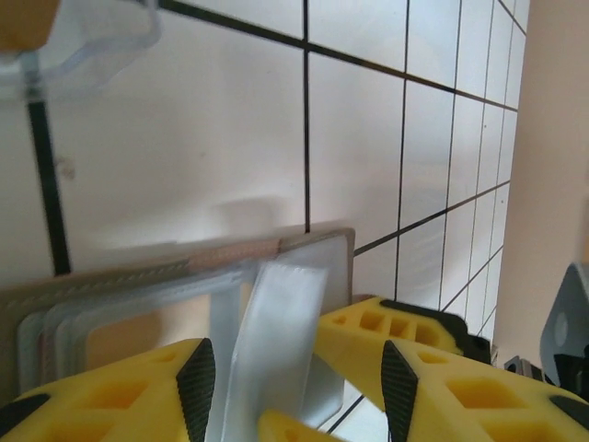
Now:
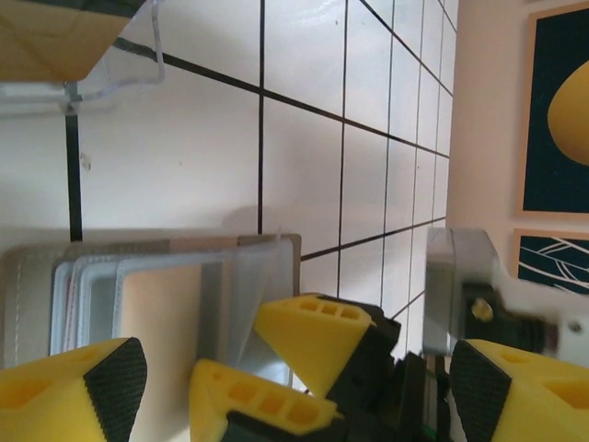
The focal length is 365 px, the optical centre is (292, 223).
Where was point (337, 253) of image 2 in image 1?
[395, 239]
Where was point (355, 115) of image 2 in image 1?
[419, 67]
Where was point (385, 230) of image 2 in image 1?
[447, 205]
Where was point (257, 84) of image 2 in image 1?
[300, 35]
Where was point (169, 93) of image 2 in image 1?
[181, 57]
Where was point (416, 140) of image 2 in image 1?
[484, 93]
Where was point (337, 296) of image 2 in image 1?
[394, 287]
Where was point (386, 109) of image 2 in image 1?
[454, 55]
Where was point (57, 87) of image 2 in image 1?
[7, 61]
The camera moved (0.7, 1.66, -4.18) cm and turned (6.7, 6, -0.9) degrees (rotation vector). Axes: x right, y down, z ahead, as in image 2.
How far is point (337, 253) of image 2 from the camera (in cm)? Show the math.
Same point in image 1: (395, 239)
Lens distortion: small
With the camera's turn undone = (395, 239) rotated by (-6.7, -6, 0.9) degrees = (355, 283)
Shift in y = 283 - 253 = 30 px
Pixels from centre = 283 - 223 = 60 px
Depth = (focal length * move down - pixels from centre * move ahead) / shift = (365 * 1.66 - 60 * (-4.18)) / 30 = (605.9 - (-250.8)) / 30 = 856.7 / 30 = 28.6 cm
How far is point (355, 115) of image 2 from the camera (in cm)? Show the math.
Same point in image 1: (419, 67)
Lens distortion: small
With the camera's turn undone = (419, 67) rotated by (-6.7, -6, 0.9) degrees = (375, 121)
Shift in x = 375 - 355 = 20 px
Pixels from centre = 375 - 292 = 83 px
Depth = (focal length * move right - pixels from centre * move ahead) / shift = (365 * 0.7 - 83 * (-4.18)) / 20 = (255.5 - (-346.94)) / 20 = 602.44 / 20 = 30.1 cm
